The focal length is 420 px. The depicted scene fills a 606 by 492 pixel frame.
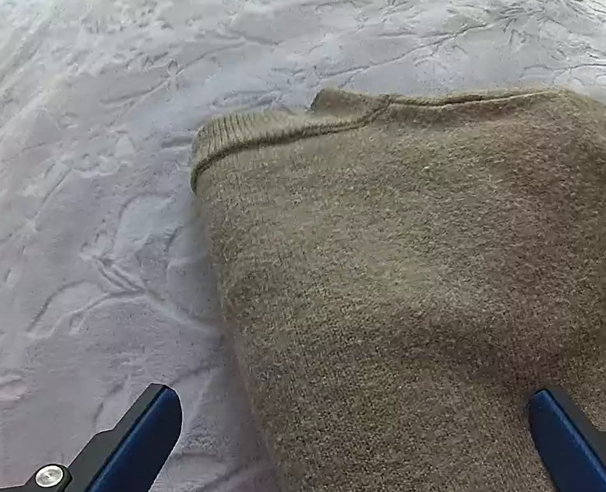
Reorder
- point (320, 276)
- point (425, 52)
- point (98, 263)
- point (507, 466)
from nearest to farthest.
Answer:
point (507, 466) < point (320, 276) < point (98, 263) < point (425, 52)

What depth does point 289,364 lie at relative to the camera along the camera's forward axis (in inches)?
4.55

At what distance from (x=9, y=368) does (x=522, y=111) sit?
9.96 inches

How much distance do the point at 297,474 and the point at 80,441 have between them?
9.1cm

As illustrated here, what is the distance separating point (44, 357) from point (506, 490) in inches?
7.08

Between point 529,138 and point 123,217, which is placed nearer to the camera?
point 529,138

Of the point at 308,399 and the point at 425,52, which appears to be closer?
the point at 308,399

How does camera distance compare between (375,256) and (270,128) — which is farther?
(270,128)

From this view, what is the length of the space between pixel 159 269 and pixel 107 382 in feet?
0.166

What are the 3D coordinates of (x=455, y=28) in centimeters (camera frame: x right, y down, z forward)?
(9.5, -14.4, 23.2)

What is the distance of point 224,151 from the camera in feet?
0.576

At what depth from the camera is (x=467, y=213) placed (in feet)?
0.437

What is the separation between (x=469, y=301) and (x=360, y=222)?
4.5 centimetres

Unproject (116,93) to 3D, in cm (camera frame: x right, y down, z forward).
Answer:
(-11.9, -9.6, 23.2)

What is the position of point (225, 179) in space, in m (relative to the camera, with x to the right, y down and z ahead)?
(-0.032, -0.027, 0.167)

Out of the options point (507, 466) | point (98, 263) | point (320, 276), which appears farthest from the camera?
point (98, 263)

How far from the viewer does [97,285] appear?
16.5 cm

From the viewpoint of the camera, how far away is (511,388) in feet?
0.349

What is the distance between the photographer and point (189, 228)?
0.571 ft

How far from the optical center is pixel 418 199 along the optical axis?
0.462ft

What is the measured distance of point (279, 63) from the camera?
226mm

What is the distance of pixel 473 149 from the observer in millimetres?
148

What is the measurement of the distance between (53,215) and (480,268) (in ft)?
0.654
